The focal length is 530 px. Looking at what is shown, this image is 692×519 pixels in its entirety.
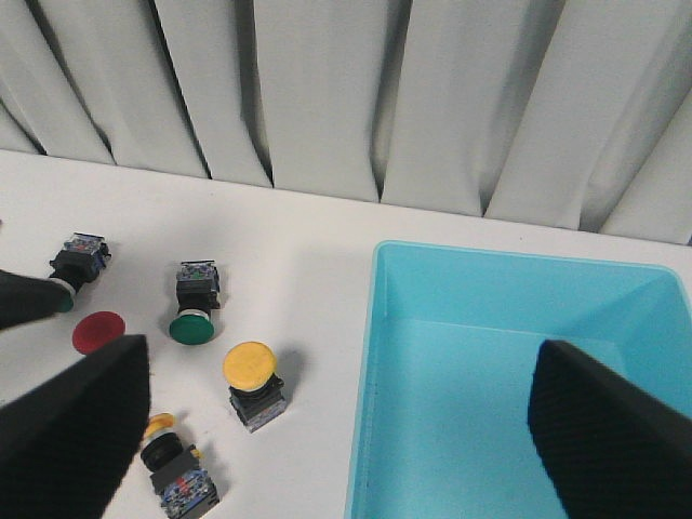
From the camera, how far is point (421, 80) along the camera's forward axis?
459 mm

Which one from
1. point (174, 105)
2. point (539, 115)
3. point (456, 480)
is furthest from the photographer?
point (174, 105)

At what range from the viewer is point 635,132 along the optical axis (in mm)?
492

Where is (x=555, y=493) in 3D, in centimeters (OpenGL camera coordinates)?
(16.2, -18.8, -40.9)

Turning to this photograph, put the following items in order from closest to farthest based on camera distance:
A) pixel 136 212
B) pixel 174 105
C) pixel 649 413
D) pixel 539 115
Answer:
pixel 649 413 < pixel 539 115 < pixel 174 105 < pixel 136 212

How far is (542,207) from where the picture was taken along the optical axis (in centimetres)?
57.1

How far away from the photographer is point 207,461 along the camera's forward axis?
16.62 inches

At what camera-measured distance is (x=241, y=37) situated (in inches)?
18.70

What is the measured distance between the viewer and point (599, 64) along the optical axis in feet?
1.367

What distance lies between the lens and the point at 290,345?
492 millimetres

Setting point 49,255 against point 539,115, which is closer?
point 539,115

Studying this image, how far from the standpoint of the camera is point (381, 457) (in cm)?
42.3

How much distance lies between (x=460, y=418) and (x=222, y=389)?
204 millimetres

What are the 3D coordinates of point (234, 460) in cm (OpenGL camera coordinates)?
(-8.5, -16.8, -42.3)

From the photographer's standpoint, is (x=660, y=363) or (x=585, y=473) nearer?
(x=585, y=473)

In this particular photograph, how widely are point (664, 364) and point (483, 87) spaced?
0.268 m

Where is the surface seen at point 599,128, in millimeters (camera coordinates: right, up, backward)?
(222, 103, -463)

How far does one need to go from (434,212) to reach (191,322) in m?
0.295

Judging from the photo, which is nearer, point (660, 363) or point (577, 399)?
point (577, 399)

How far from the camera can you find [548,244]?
579 mm

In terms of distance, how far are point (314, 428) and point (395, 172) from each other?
27.6cm

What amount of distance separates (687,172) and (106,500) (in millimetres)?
543

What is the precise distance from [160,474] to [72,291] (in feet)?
0.699
